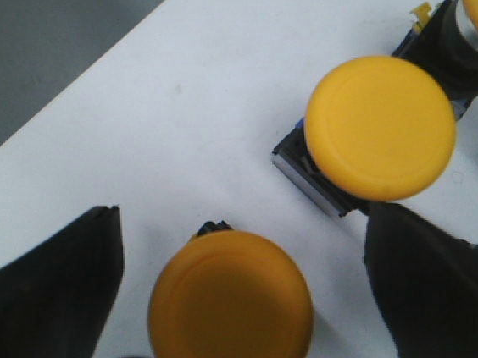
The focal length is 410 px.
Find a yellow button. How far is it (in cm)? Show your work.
Position in the image: (231, 297)
Opposite edges: (152, 289), (308, 289)
Span in pixels = 308 - 152 = 156 px
Real span ≈ 3.6 cm
Depth = focal length × real span / span in pixels = 410 × 3.6 / 156 = 9.5 cm
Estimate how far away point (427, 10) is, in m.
0.156
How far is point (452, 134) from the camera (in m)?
0.107
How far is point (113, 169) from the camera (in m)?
0.178
